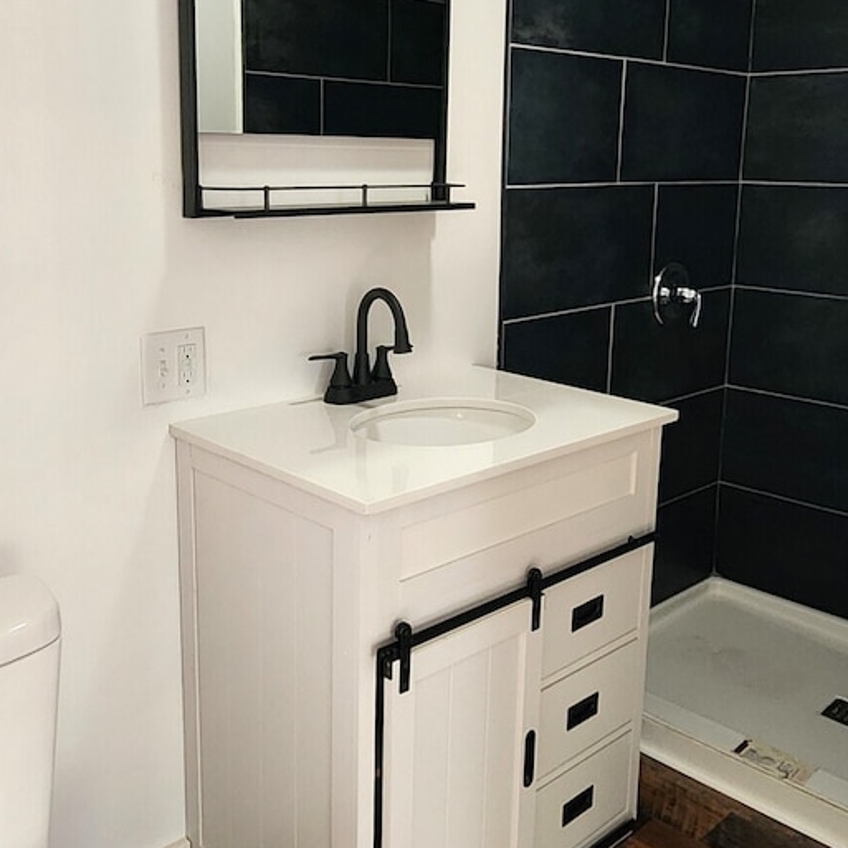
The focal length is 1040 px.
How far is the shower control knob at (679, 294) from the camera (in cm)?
275.8
